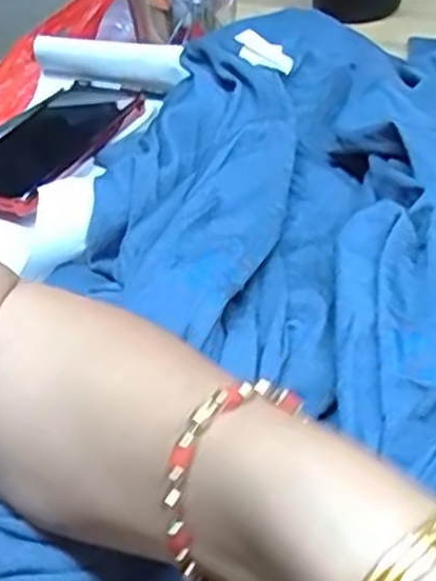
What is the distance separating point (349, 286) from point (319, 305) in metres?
0.017

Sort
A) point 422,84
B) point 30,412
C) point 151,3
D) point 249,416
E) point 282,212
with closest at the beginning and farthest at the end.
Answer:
point 249,416 < point 30,412 < point 282,212 < point 422,84 < point 151,3

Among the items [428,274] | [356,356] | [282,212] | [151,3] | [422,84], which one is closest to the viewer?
[356,356]

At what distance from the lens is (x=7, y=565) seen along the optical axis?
27.3 cm

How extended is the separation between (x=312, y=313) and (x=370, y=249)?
0.152 ft

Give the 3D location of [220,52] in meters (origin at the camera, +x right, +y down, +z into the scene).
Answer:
(0.001, -0.155, 0.504)

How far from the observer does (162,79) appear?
616mm

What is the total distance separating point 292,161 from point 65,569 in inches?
10.81

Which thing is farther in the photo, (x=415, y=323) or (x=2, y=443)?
(x=415, y=323)

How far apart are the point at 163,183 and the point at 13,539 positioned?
0.793 feet

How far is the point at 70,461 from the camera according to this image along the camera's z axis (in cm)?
25.3

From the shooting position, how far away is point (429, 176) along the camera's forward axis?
0.402 metres

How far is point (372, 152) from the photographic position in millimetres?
440

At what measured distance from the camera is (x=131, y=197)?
1.457ft

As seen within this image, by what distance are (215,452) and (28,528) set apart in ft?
0.352

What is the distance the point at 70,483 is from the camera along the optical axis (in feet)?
0.837

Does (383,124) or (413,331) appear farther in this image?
(383,124)

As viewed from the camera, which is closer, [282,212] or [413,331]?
[413,331]

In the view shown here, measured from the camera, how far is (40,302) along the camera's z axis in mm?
306

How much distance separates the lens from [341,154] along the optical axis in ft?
1.524

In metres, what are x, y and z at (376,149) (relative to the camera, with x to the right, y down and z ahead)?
(0.088, -0.078, 0.438)

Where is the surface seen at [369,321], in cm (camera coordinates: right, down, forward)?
(6.6, 1.4, 34.9)

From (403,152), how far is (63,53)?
1.066ft
